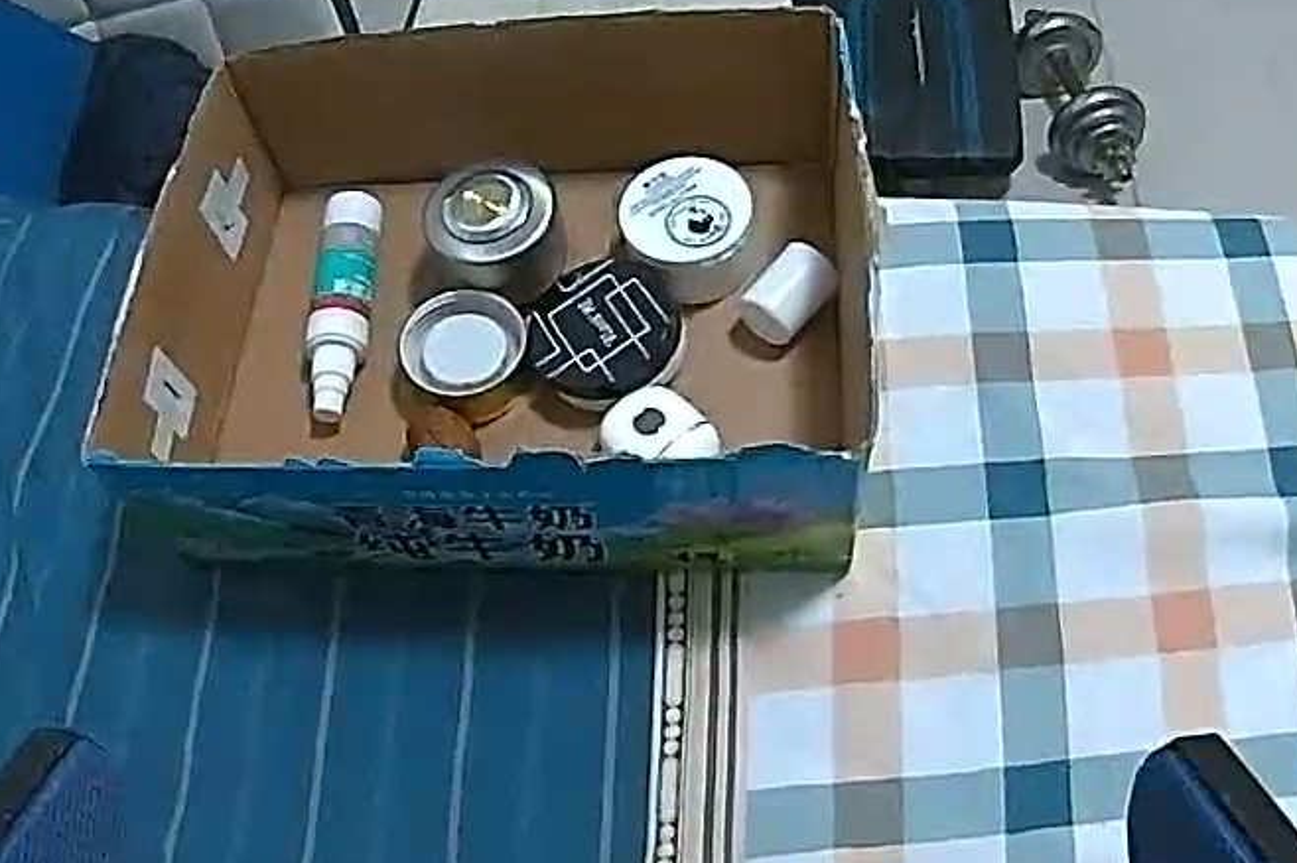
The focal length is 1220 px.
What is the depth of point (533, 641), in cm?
53.9
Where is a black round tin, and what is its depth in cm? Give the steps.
Pixel: (612, 330)
Edge pixels: (521, 372), (671, 297)
Apparent size = sqrt((671 - 521)^2 + (372 - 297)^2) = 168 px
Actual size: about 8.1 cm
Depth = focal length * actual size / apparent size = 1220 * 8.1 / 168 = 58.8 cm
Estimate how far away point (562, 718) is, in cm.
51.9
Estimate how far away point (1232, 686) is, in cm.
48.0
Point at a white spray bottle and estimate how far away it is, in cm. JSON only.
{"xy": [343, 300], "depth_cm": 61.4}
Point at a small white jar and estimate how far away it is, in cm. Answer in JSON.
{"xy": [783, 292], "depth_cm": 57.8}
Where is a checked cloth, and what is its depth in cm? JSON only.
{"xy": [1100, 550], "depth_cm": 52.3}
